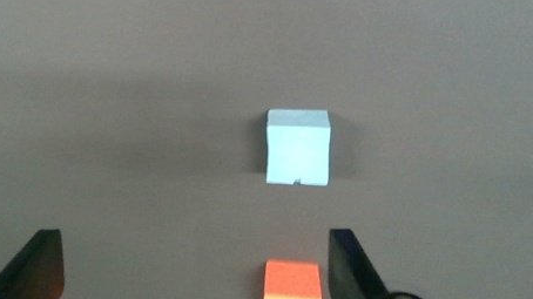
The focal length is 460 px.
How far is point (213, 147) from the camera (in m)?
0.519
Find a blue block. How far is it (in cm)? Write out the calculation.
Position in the image: (298, 135)
Endpoints: (298, 110), (298, 183)
Span in the image = 183 − 110 = 73 px
Actual span ≈ 7.6 cm
Depth = focal length × actual span ÷ span in the image = 460 × 7.6 ÷ 73 = 47.9 cm
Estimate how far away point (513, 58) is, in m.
0.453
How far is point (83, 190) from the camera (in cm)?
55.5
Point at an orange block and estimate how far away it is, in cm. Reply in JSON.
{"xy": [292, 281], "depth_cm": 50.6}
